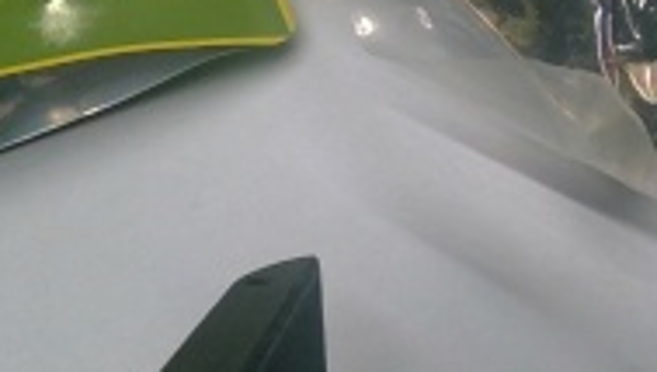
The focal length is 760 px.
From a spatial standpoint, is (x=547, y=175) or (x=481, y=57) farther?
(x=481, y=57)

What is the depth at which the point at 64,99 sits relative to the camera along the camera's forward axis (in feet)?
0.549

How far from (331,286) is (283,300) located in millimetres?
49

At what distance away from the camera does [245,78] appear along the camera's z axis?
0.172 metres

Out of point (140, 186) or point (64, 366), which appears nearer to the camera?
point (64, 366)

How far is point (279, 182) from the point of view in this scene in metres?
0.151

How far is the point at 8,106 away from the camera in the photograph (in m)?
0.167

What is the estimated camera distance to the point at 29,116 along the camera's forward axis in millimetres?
168

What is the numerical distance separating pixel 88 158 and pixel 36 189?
11 millimetres

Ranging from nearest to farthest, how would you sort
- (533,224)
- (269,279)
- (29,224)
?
(269,279) → (533,224) → (29,224)

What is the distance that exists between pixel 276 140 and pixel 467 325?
2.29 inches

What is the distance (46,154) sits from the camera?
0.554ft

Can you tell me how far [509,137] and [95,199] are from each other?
8.1 centimetres

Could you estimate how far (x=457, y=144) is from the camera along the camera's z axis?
0.148 meters

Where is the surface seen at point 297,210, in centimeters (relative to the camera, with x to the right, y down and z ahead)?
(-0.5, 0.5, 14.6)

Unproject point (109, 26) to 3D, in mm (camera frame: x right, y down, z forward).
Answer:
(-42, -31, 164)

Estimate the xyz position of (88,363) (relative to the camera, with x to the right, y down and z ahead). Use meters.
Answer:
(-0.039, 0.030, 0.134)

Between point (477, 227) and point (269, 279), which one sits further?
point (477, 227)

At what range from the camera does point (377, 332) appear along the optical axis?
12.6cm

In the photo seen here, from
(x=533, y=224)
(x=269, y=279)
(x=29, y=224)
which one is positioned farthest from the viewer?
(x=29, y=224)

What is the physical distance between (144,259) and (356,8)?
7.5 centimetres

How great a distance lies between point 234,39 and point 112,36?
2.3cm

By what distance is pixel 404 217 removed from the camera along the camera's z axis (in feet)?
0.457
